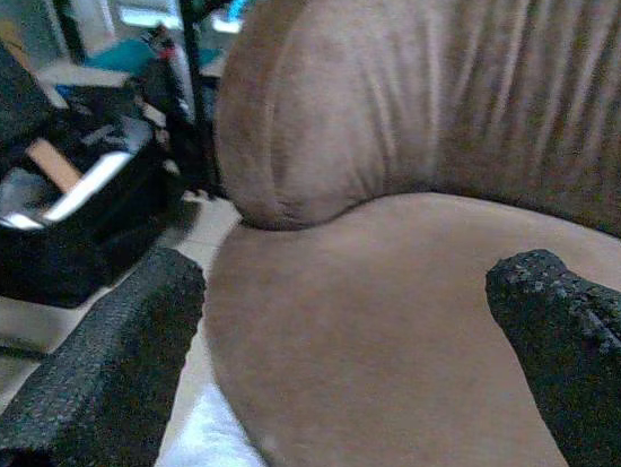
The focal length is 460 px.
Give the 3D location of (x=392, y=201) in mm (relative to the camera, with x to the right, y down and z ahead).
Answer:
(127, -49, 713)

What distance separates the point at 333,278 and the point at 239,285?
4.64 inches

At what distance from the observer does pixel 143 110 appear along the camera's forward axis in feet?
3.868

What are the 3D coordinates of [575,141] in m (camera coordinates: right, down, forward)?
(0.367, -0.127, 0.635)

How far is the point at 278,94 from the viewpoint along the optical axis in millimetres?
542

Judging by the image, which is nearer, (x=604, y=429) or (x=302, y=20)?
(x=604, y=429)

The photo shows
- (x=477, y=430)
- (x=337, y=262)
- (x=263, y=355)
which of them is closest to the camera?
(x=477, y=430)

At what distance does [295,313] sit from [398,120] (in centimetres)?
31.9

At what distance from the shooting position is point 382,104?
631mm

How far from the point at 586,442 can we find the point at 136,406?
0.073m

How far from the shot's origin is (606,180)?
63.9cm

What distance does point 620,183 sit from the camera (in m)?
0.633

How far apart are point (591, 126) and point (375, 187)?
0.302 m

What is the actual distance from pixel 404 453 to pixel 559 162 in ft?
1.555

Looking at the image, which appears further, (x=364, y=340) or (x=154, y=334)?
(x=364, y=340)

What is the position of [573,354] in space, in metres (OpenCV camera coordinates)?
(0.044, 0.020, 0.076)

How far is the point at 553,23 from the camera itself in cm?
60.8

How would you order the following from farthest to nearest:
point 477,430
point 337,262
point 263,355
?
point 337,262 → point 263,355 → point 477,430

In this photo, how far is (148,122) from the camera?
1.164m

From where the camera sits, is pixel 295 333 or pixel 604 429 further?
pixel 295 333

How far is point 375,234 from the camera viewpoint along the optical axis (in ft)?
2.069

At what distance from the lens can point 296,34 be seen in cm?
54.3

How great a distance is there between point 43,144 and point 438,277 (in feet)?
3.583
